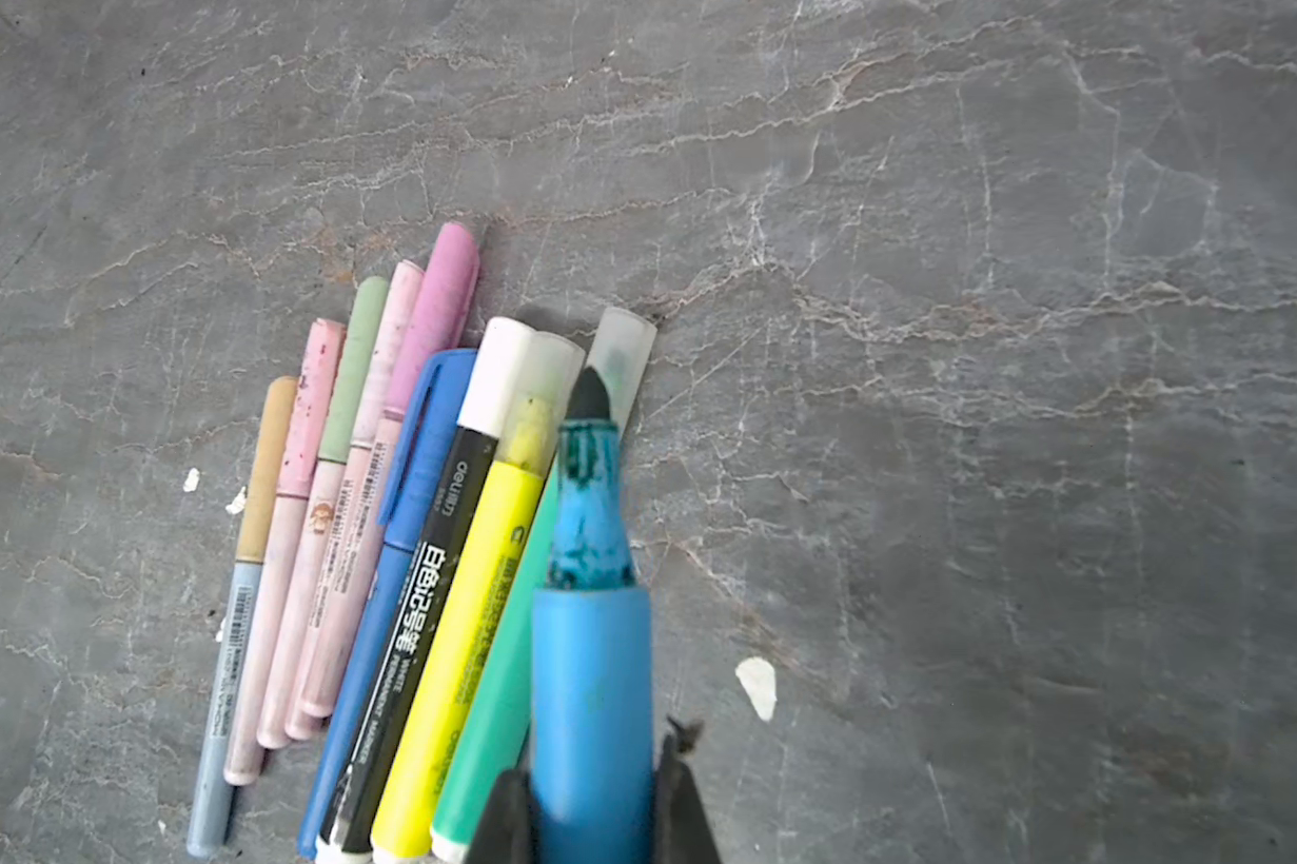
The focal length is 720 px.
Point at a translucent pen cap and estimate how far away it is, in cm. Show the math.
Pixel: (552, 364)
Endpoints: (519, 467), (561, 337)
Size in the image = √((561 − 519)² + (467 − 337)²) = 137 px
Physical size ≈ 3.5 cm
Distance from the camera = focal length × physical size ÷ size in the image = 720 × 3.5 ÷ 137 = 18.4 cm
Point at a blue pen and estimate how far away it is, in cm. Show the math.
Pixel: (594, 623)
Endpoints: (533, 716), (652, 716)
Size in the image = 652 − 533 = 119 px
Physical size ≈ 1.4 cm
Distance from the camera = focal length × physical size ÷ size in the image = 720 × 1.4 ÷ 119 = 8.5 cm
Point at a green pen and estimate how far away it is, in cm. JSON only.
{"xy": [495, 728], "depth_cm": 17.3}
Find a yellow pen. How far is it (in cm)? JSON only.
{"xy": [516, 473], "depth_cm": 18.8}
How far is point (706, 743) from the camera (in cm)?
16.1
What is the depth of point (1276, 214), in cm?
13.9
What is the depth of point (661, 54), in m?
0.220
